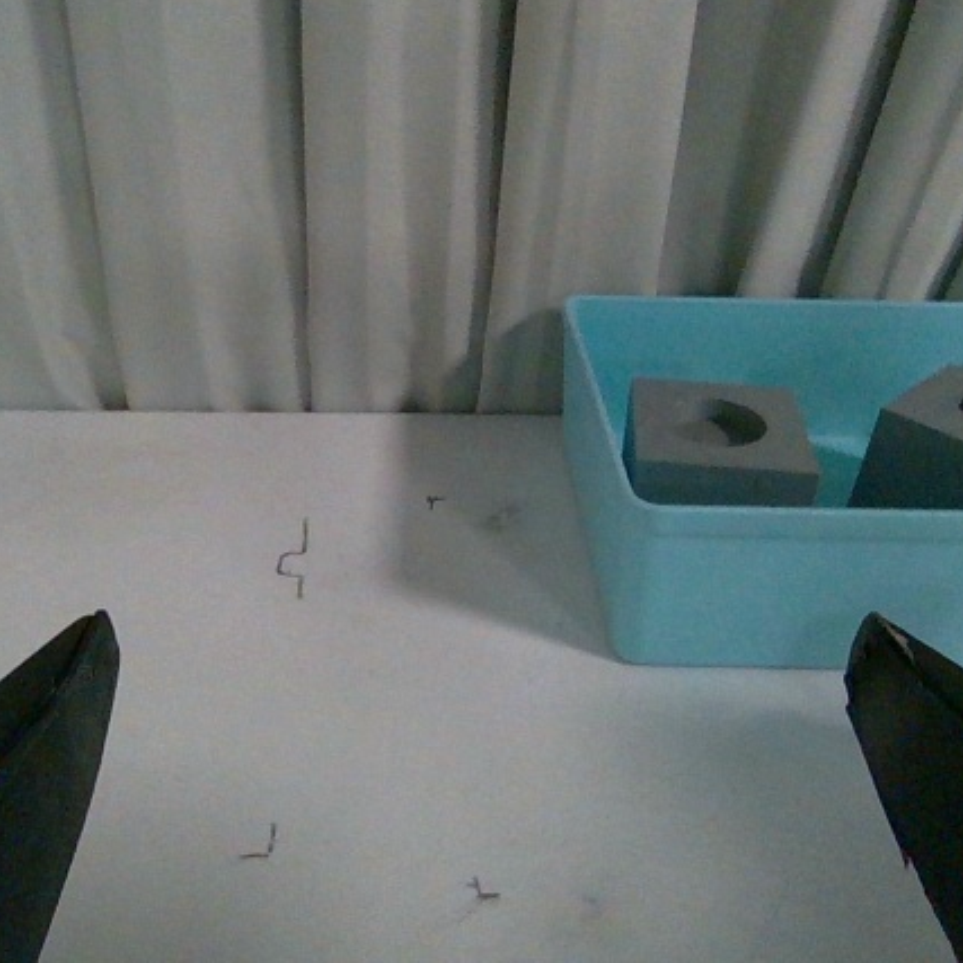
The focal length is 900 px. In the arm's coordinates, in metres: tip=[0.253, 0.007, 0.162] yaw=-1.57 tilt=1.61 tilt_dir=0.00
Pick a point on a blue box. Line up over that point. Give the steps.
Blue box: at (702, 585)
Spot straight below the gripper: below the picture
Error right in the picture ≈ 0.143 m
Error up in the picture ≈ 0.252 m
Picture right, in the arm's axes = (cos(yaw), sin(yaw)) = (cos(-1.57), sin(-1.57)) = (0.001, -1.000)
Picture up, in the arm's axes = (-sin(yaw), cos(yaw)) = (1.000, 0.001)
Move = error right × picture right + error up × picture up = 0.143 × (0.001, -1.000) + 0.252 × (1.000, 0.001) = (0.252, -0.143) m
Target = tip + move = (0.253, 0.007) + (0.252, -0.143) = (0.505, -0.136) m
Length of the move = √(0.252² + (-0.143)²) = 0.290 m
Lined up already (within 0.02 m)? 0.290 ≥ 0.02, so no
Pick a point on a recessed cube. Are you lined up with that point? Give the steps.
Recessed cube: at (702, 443)
Spot straight below the gripper: below the picture
Error right in the picture ≈ 0.164 m
Error up in the picture ≈ 0.333 m
Picture right, in the arm's axes = (cos(yaw), sin(yaw)) = (cos(-1.57), sin(-1.57)) = (0.001, -1.000)
Picture up, in the arm's axes = (-sin(yaw), cos(yaw)) = (1.000, 0.001)
Move = error right × picture right + error up × picture up = 0.164 × (0.001, -1.000) + 0.333 × (1.000, 0.001) = (0.333, -0.164) m
Target = tip + move = (0.253, 0.007) + (0.333, -0.164) = (0.586, -0.157) m
Length of the move = √(0.333² + (-0.164)²) = 0.371 m
Lined up (within 0.02 m)? 0.371 ≥ 0.02, so no
